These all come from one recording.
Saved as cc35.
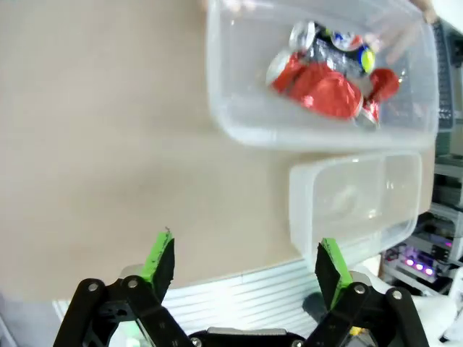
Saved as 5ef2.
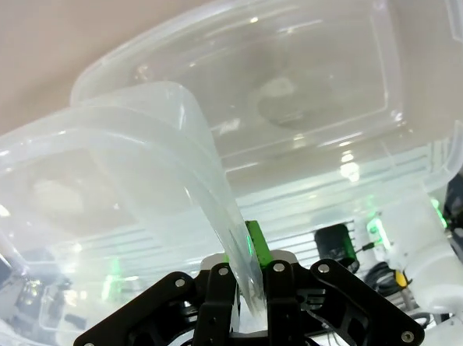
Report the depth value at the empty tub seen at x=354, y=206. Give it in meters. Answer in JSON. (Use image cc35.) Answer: {"value_m": 0.57}
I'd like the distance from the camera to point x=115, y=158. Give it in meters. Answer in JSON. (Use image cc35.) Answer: {"value_m": 0.40}
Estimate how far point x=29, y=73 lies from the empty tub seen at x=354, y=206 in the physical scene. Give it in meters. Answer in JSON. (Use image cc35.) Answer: {"value_m": 0.72}
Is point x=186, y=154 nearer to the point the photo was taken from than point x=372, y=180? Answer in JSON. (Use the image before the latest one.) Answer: {"value": true}
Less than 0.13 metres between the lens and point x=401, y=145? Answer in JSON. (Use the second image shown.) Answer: {"value": false}
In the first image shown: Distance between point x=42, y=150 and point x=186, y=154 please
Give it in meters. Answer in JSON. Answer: {"value_m": 0.25}
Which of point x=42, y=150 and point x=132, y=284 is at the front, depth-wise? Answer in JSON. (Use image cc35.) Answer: {"value": "point x=132, y=284"}
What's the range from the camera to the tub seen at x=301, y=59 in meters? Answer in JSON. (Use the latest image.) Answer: {"value_m": 0.26}
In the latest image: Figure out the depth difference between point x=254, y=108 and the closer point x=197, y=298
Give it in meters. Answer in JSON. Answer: {"value_m": 0.20}
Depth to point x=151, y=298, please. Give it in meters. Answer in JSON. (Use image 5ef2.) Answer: {"value_m": 0.09}
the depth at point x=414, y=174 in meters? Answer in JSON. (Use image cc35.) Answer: {"value_m": 0.50}
